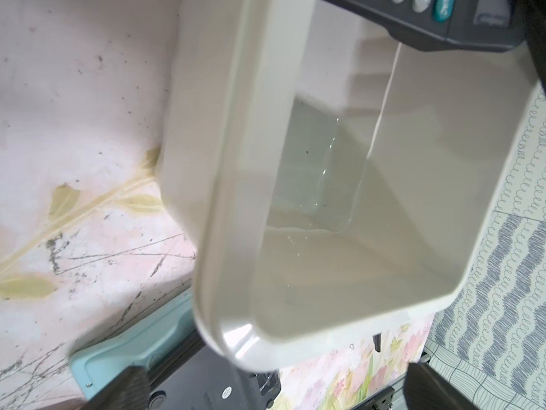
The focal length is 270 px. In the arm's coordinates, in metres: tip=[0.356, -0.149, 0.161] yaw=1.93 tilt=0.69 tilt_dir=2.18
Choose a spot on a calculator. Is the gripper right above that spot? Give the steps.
Calculator: at (434, 18)
Spot straight below the gripper: (154, 248)
Error right in the image ≈ 0.138 m
Error up in the image ≈ 0.133 m
Image right, in the arm's axes = (cos(yaw), sin(yaw)) = (cos(1.93), sin(1.93)) = (-0.352, 0.936)
Image up, in the arm's axes = (-sin(yaw), cos(yaw)) = (-0.936, -0.352)
Move = error right * image right + error up * image up = 0.138 * (-0.352, 0.936) + 0.133 * (-0.936, -0.352) = (-0.173, 0.082) m
Target = tip + move = (0.356, -0.149) + (-0.173, 0.082) = (0.183, -0.067) m
Length of the move = sqrt((-0.173)^2 + 0.082^2) = 0.191 m
Lined up (within 0.02 m)? 0.191 >= 0.02, so no
